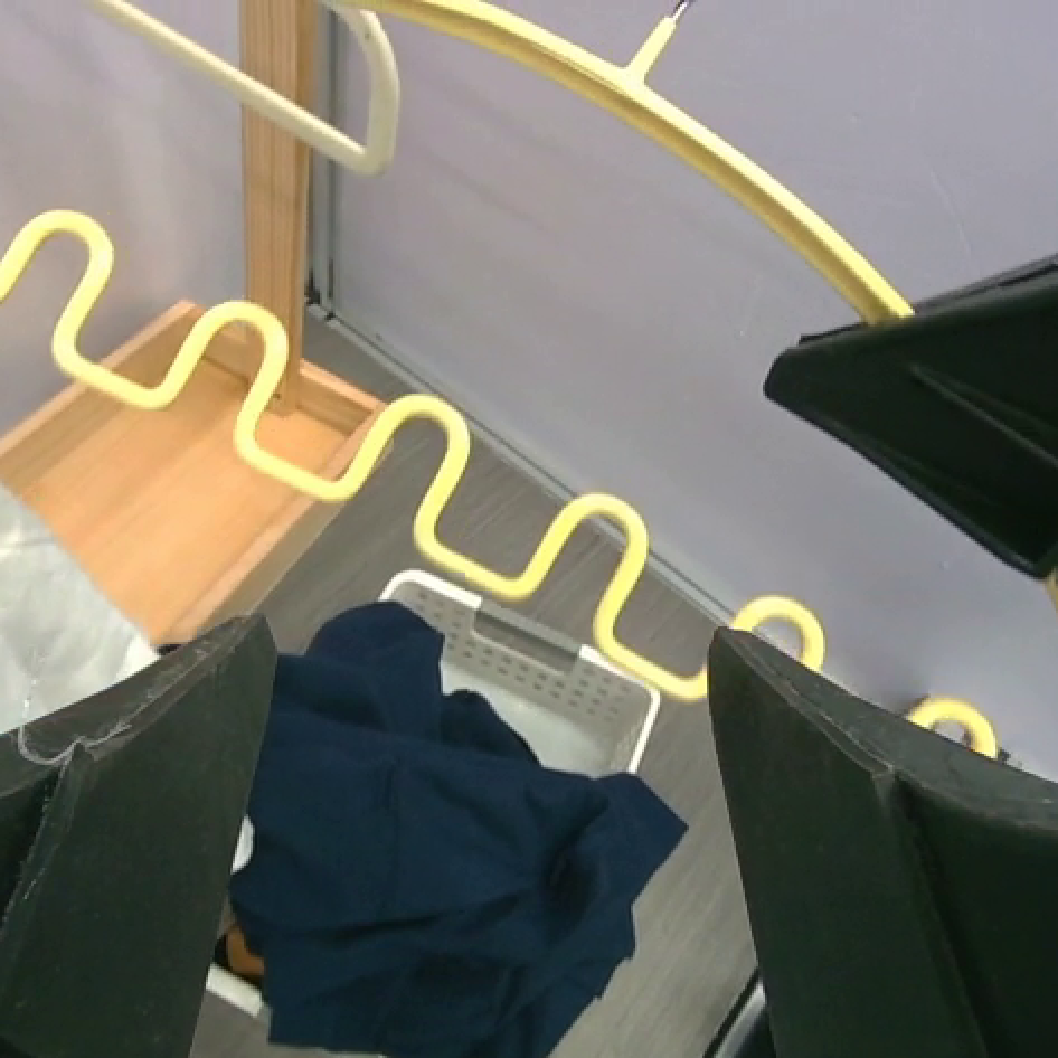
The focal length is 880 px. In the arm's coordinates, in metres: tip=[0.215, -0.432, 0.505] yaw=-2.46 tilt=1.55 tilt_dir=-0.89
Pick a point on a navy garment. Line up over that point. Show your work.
Navy garment: at (435, 893)
Spot straight below the gripper: (379, 1021)
Gap right in the picture ≈ 0.021 m
Gap up in the picture ≈ 0.051 m
Picture right, in the arm's axes = (cos(yaw), sin(yaw)) = (cos(-2.46), sin(-2.46)) = (-0.777, -0.630)
Picture up, in the arm's axes = (-sin(yaw), cos(yaw)) = (0.630, -0.777)
Move = gap right × picture right + gap up × picture up = 0.021 × (-0.777, -0.630) + 0.051 × (0.630, -0.777) = (0.016, -0.053) m
Target = tip + move = (0.215, -0.432) + (0.016, -0.053) = (0.231, -0.485) m
Length of the move = √(0.016² + (-0.053)²) = 0.055 m
Lined up to begin with (within 0.02 m)? 0.055 ≥ 0.02, so no
